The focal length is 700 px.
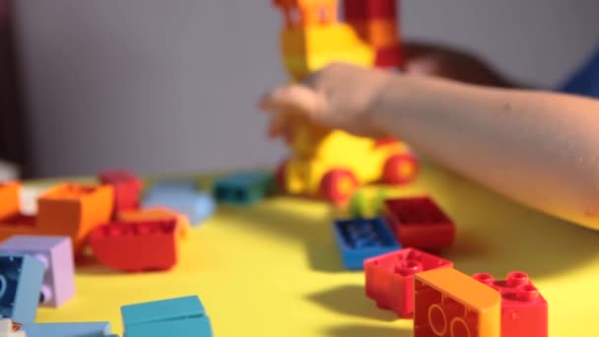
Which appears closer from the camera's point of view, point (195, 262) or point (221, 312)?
point (221, 312)

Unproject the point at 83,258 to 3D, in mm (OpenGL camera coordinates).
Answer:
(-184, -77, -595)

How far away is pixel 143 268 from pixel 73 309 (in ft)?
0.25

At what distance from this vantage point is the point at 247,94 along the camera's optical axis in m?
1.23

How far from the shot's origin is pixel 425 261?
0.49 meters

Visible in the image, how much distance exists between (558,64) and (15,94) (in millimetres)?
946

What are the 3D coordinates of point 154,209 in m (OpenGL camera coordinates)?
(-0.14, -0.04, -0.66)

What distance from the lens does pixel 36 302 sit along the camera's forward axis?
0.47 meters

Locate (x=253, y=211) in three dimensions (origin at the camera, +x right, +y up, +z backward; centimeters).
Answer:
(-5, -4, -73)

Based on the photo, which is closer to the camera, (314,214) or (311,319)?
(311,319)

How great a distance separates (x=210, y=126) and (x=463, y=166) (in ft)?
2.43

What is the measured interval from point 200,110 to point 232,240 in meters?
0.65

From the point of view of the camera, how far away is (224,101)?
4.05 feet

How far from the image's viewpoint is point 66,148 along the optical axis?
4.31 feet

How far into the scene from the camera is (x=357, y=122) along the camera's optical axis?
0.66 metres

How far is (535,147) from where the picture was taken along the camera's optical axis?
1.64 feet

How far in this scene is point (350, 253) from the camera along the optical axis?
54cm

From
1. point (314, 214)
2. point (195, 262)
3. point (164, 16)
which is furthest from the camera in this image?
point (164, 16)

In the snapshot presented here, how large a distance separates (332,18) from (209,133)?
0.55 metres

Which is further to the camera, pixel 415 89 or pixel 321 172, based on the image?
pixel 321 172

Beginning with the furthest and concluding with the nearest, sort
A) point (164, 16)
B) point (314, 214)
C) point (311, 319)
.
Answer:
point (164, 16), point (314, 214), point (311, 319)

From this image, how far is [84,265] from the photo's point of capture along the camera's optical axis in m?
0.58

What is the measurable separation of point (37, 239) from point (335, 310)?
0.23 metres
